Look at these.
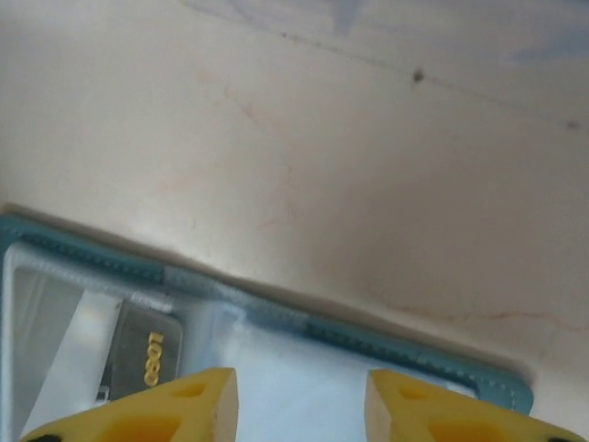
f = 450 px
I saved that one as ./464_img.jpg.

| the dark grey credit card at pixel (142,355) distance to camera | 12.4 centimetres |
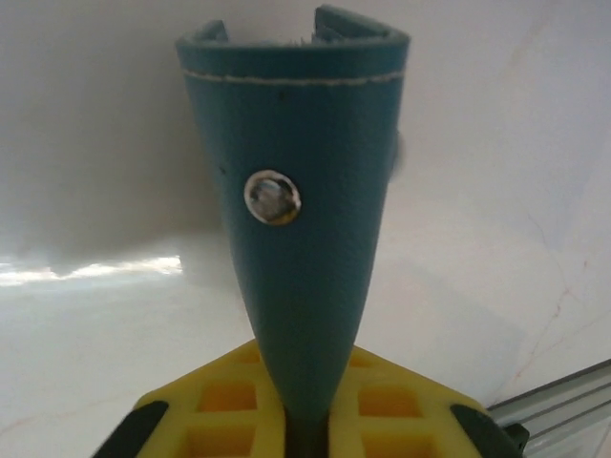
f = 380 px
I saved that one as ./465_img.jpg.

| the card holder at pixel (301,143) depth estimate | 4.4 centimetres |
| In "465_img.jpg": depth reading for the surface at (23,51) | 8.9 centimetres |
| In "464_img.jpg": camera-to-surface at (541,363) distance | 10.7 centimetres |
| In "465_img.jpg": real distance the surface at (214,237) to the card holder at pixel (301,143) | 9.0 centimetres |
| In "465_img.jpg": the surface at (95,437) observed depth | 13.4 centimetres |
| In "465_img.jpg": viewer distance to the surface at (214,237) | 12.8 centimetres |
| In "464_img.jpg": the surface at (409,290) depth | 11.1 centimetres |
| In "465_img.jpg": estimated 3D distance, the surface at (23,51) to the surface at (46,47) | 0.5 centimetres |
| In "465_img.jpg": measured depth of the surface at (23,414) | 11.9 centimetres |
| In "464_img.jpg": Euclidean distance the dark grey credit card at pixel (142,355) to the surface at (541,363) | 10.4 centimetres |
